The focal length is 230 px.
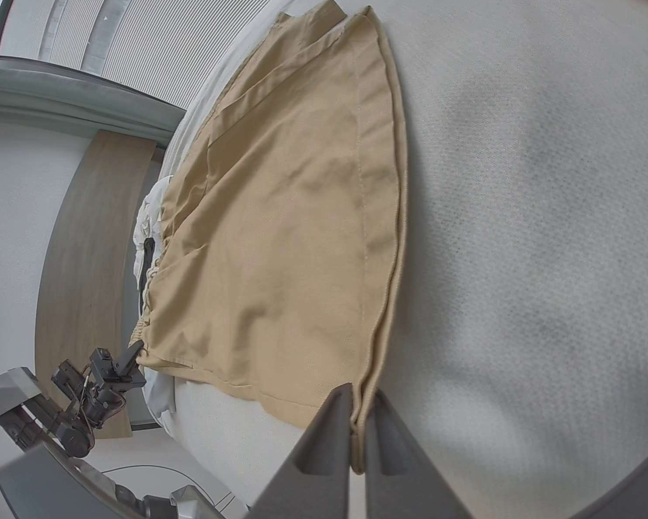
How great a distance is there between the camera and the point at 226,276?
19.7cm

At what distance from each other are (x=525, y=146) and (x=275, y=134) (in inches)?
6.65

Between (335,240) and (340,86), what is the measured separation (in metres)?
0.103

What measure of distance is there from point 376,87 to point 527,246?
4.10 inches

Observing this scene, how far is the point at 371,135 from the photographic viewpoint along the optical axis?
0.322ft

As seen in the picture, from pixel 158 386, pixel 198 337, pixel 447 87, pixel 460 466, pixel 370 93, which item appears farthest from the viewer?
pixel 158 386

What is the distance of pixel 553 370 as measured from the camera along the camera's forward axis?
4.2 cm

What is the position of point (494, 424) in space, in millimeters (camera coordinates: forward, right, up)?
(51, 55, -55)

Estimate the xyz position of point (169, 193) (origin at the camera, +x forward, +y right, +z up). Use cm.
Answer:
(36.6, -28.1, 12.0)

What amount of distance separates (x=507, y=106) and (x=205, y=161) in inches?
11.28

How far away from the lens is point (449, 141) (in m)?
0.075

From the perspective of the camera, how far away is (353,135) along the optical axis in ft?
0.363

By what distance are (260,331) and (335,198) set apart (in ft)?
0.326

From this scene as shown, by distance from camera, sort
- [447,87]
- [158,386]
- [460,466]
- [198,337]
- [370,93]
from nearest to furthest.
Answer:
[460,466]
[447,87]
[370,93]
[198,337]
[158,386]

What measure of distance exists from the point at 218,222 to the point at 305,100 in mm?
144

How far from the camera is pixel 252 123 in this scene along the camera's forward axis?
0.618ft

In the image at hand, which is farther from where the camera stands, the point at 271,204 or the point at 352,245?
the point at 271,204

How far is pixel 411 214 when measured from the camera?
86mm

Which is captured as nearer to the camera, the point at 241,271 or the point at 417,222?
the point at 417,222

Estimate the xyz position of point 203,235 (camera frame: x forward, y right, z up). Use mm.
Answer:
(242, -135, 27)

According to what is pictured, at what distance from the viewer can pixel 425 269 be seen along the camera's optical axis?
78 millimetres

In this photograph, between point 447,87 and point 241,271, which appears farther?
point 241,271

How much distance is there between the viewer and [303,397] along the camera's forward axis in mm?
111
